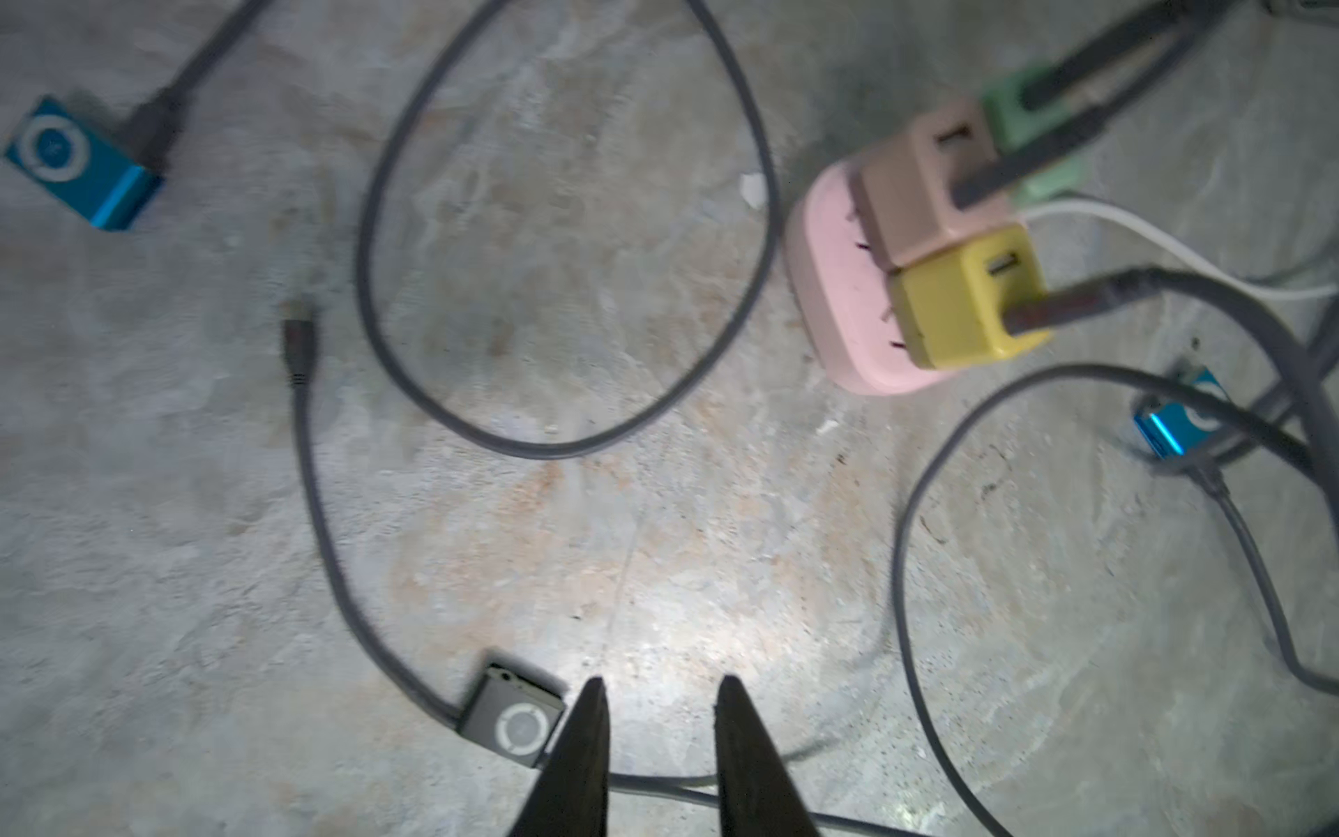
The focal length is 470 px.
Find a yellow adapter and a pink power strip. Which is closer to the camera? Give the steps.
Yellow adapter: pixel (955, 291), depth ≈ 16.4 cm
Pink power strip: pixel (839, 280), depth ≈ 19.8 cm
Depths: 16.4 < 19.8
Closer to the camera: yellow adapter
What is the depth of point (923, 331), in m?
0.186
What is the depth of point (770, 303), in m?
0.226
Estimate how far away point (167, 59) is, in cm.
19.5
